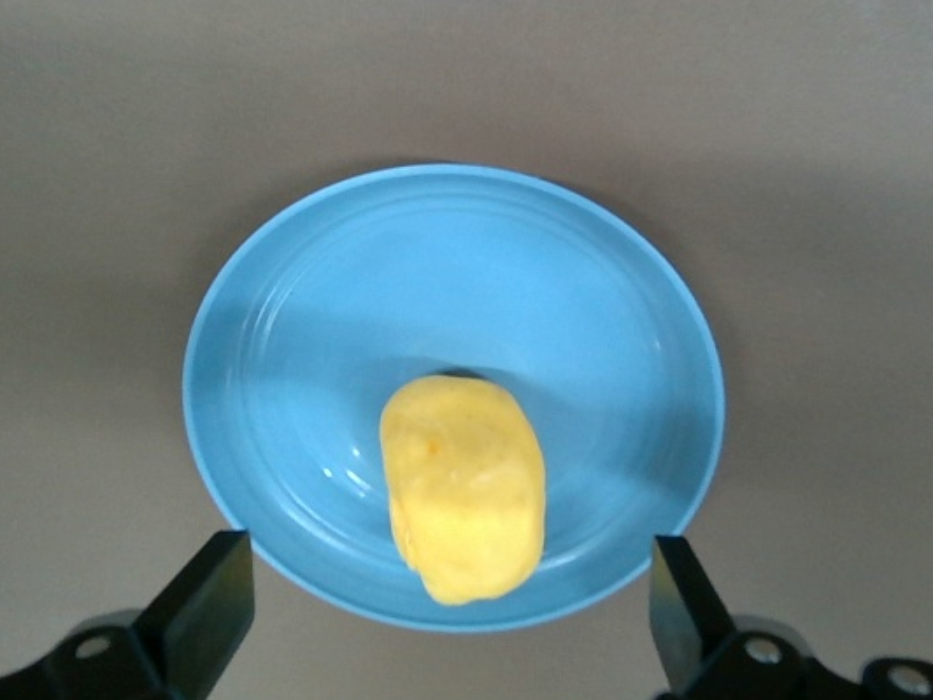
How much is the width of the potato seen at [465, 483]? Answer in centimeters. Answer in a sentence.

To fit around the potato seen at [465, 483], the fingers should spread 5.6cm.

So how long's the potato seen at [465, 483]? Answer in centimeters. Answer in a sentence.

Based on the photo, the length of the potato seen at [465, 483] is estimated at 8.2cm.

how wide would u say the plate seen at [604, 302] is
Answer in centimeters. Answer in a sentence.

Width-wise, the plate seen at [604, 302] comes in at 19.4cm.

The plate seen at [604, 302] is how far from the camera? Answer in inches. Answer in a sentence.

Looking through the camera, the plate seen at [604, 302] is about 9.6in away.

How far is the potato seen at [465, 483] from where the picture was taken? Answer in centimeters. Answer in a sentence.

The potato seen at [465, 483] has a depth from the camera of 23.3cm.

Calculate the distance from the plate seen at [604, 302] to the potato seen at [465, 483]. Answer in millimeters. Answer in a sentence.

The vector from the plate seen at [604, 302] to the potato seen at [465, 483] has a length of 80mm.

